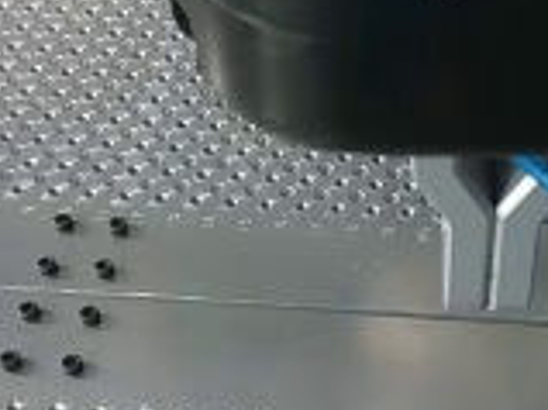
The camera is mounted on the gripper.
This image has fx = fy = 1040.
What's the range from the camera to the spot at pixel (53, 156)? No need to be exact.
~25 inches
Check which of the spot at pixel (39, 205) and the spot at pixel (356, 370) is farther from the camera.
the spot at pixel (39, 205)
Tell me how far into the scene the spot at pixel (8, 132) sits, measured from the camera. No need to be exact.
~26 inches
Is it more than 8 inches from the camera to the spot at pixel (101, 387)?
yes
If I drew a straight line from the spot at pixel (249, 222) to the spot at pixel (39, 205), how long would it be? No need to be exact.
~5 inches
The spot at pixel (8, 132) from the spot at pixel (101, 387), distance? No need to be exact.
~8 inches
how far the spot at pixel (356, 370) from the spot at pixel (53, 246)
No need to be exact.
~7 inches
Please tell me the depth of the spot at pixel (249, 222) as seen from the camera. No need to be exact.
~23 inches
